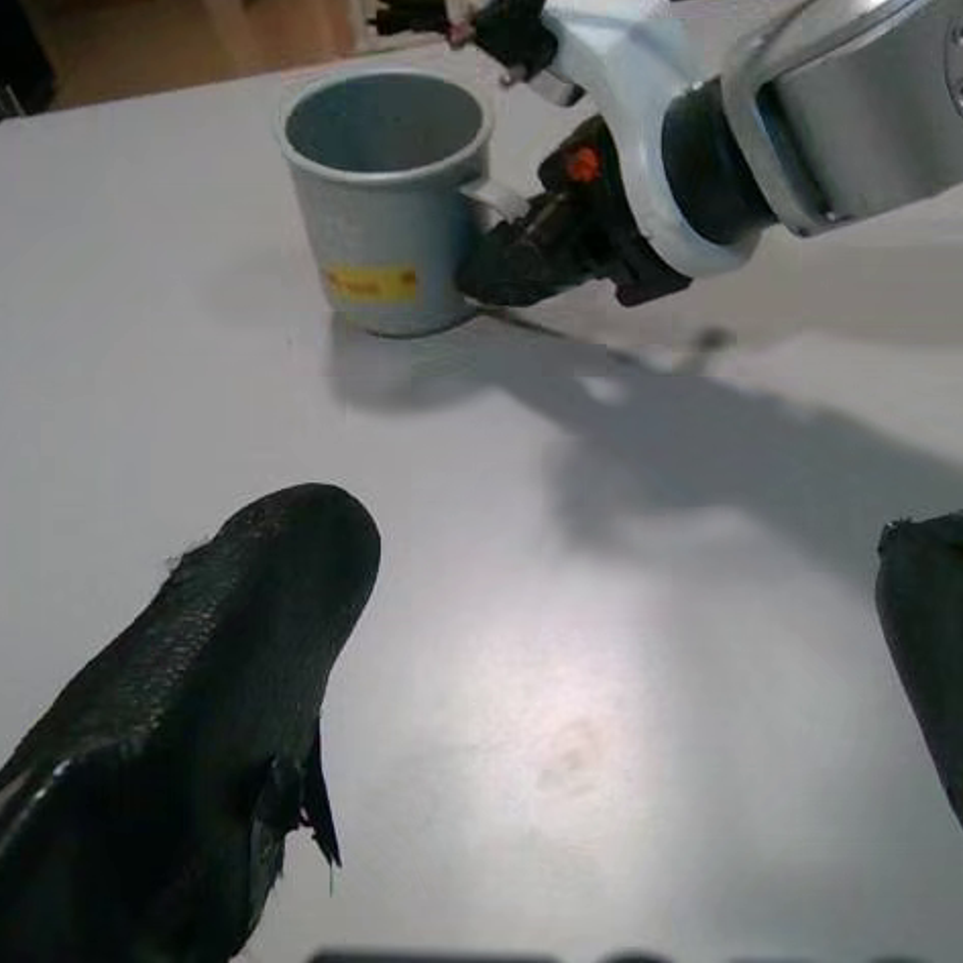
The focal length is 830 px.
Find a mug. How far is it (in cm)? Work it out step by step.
Location: (385, 147)
Edge pixels: (367, 71), (452, 324)
Size in the image = √((452 - 367)² + (324 - 71)²) = 267 px
Actual size ≈ 10.8 cm
Distance from the camera = focal length · actual size / size in the image = 830 · 10.8 / 267 = 33.6 cm
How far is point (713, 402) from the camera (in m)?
0.32
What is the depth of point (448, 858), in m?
0.21
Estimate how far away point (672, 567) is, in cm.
26.9
